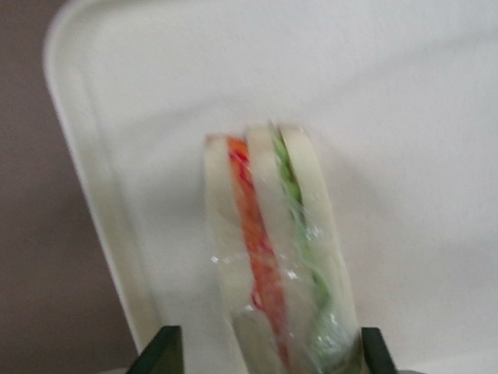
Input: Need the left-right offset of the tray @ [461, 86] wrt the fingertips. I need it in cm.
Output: 8.5 centimetres right.
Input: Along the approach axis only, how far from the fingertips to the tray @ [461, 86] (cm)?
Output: 4.1 centimetres.
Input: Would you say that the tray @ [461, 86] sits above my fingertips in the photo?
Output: Yes.
